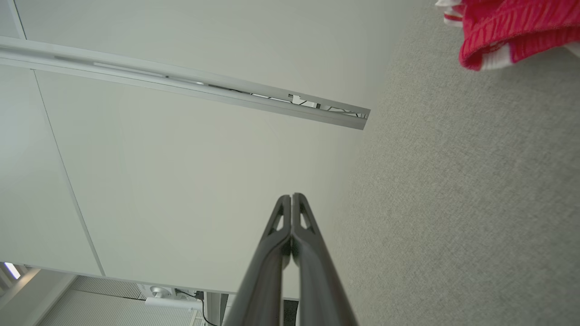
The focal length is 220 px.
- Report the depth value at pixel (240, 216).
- approximately 33.8 in
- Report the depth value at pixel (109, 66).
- approximately 23.9 in
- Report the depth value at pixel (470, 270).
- approximately 6.0 in
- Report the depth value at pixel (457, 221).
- approximately 6.7 in
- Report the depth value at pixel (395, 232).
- approximately 9.4 in
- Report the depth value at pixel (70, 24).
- approximately 22.1 in
